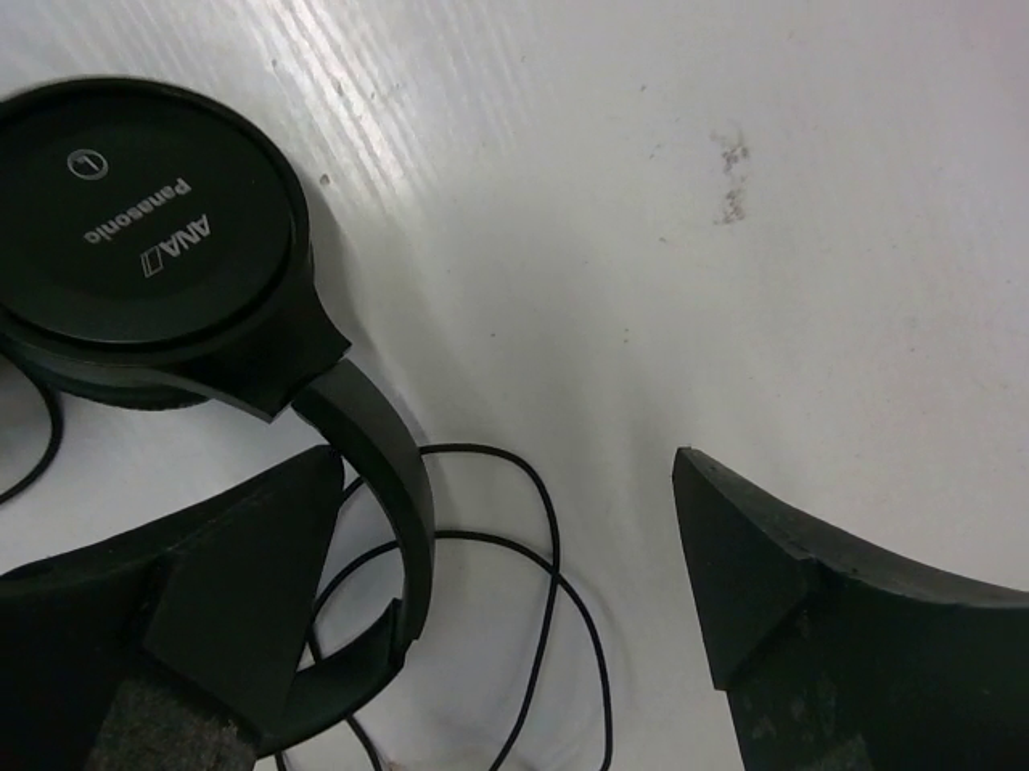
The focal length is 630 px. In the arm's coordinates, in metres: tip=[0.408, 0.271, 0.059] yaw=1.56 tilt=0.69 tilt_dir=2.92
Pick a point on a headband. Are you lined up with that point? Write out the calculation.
Headband: pixel (381, 482)
Spot straight below the gripper: (486, 418)
Error right in the image ≈ -0.028 m
Error up in the image ≈ -0.002 m
Image right, in the arm's axes = (cos(yaw), sin(yaw)) = (cos(1.56), sin(1.56)) = (0.011, 1.000)
Image up, in the arm's axes = (-sin(yaw), cos(yaw)) = (-1.000, 0.011)
Move = error right * image right + error up * image up = -0.028 * (0.011, 1.000) + (-0.002) * (-1.000, 0.011) = (0.002, -0.028) m
New position = tip + move = (0.408, 0.271) + (0.002, -0.028) = (0.410, 0.243) m
Length of the move = sqrt(0.002^2 + (-0.028)^2) = 0.028 m
Lined up (within 0.02 m)? 0.028 >= 0.02, so no
